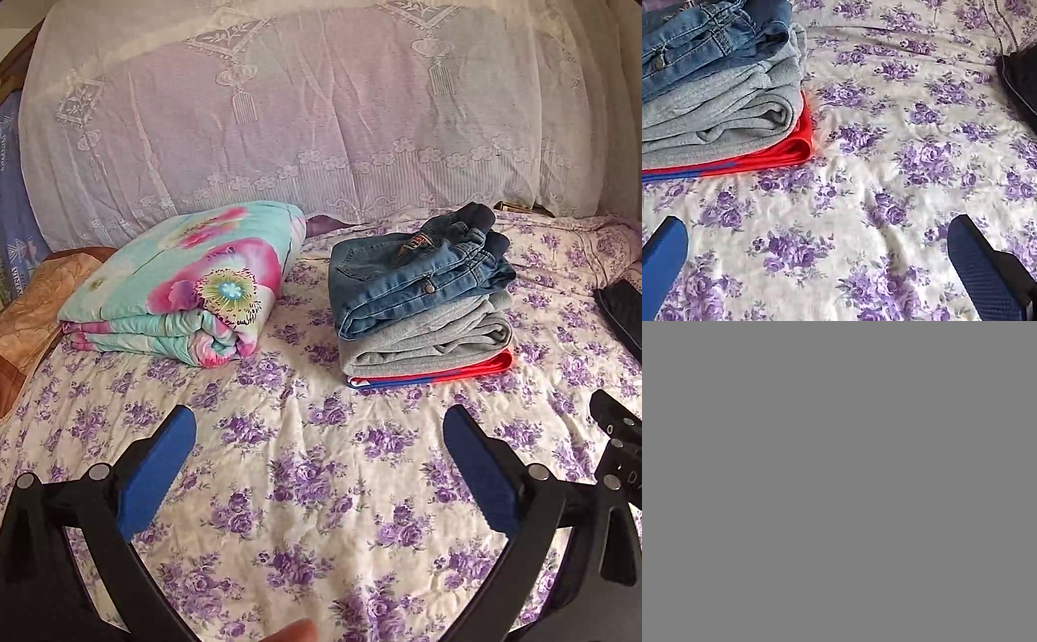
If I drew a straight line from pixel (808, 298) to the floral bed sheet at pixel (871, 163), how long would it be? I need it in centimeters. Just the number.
17

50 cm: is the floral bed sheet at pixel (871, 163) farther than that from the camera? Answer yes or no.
No

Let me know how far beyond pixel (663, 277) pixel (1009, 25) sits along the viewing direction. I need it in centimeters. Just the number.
46

